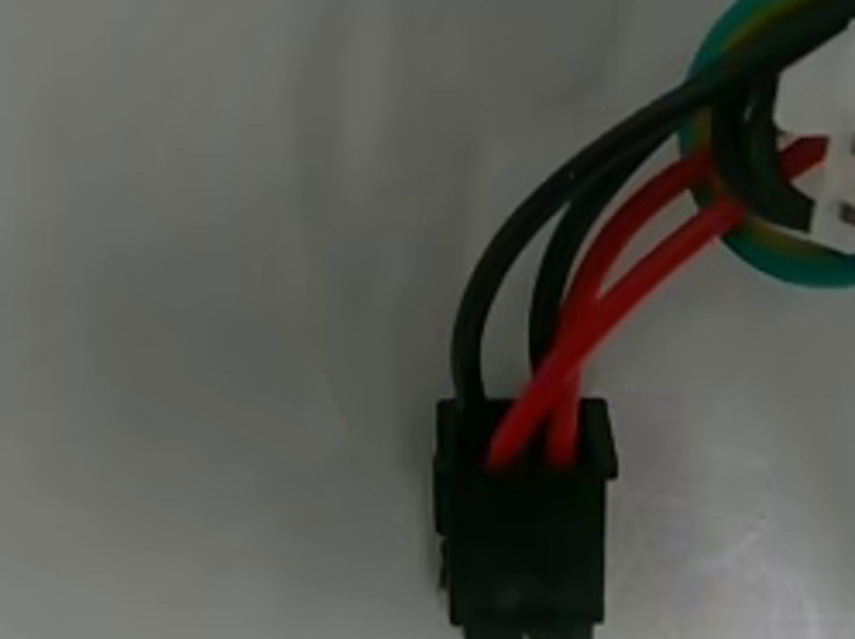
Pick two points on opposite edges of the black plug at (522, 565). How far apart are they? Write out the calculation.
Physical size ≈ 1.2 cm
Endpoints: (444, 565), (602, 565)
Apparent size = 602 - 444 = 158 px
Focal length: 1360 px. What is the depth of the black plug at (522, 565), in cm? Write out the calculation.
Distance = focal length * physical size / apparent size = 1360 * 1.2 / 158 = 10.3 cm
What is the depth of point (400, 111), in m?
0.108
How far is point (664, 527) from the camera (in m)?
0.118
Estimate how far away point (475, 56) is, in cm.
10.7
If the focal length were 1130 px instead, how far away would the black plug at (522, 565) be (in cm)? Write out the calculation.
Distance = focal length * physical size / apparent size = 1130 * 1.2 / 158 = 8.6 cm
